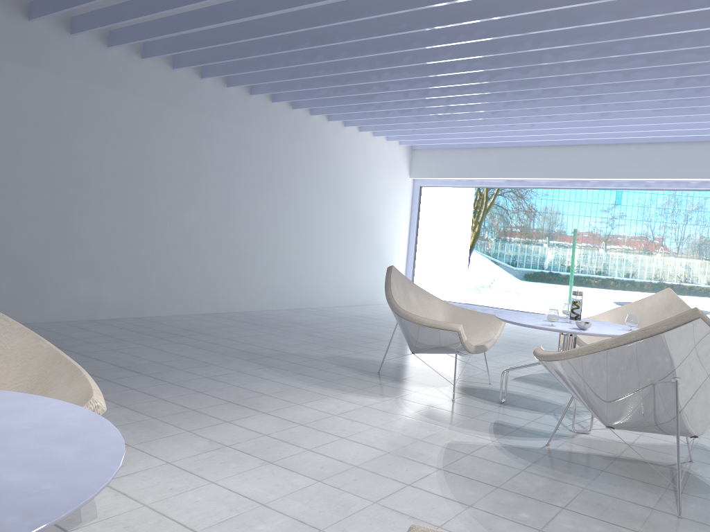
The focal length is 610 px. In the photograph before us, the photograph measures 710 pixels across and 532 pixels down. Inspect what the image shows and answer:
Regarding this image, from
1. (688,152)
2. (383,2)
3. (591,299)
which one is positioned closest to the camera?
(383,2)

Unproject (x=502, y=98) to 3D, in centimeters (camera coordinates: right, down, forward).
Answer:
(150, -171, 625)

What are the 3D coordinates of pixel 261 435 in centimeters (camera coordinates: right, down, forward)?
(-42, 76, 274)

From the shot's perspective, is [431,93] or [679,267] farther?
[679,267]

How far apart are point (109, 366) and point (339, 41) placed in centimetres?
296

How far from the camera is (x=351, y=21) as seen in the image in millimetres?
4363

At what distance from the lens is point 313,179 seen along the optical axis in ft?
26.0

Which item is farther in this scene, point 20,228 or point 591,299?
point 591,299

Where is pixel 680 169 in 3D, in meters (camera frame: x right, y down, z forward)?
(3.97, -1.18, 7.50)

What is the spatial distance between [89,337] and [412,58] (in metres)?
3.48

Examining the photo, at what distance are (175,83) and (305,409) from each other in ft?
13.6

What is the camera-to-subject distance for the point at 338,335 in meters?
5.86

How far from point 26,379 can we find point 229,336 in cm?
359

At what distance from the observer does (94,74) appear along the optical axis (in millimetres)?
5421

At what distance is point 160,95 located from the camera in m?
5.98

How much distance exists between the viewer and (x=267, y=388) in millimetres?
3587

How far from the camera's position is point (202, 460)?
7.80 feet

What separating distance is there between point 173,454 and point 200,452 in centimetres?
10

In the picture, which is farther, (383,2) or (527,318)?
(383,2)

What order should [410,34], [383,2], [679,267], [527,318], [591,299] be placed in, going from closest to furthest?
[527,318] → [383,2] → [410,34] → [679,267] → [591,299]

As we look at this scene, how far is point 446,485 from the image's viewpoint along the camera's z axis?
92.0 inches

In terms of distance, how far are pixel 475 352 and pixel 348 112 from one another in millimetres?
4391

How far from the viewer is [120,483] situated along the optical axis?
6.91 ft
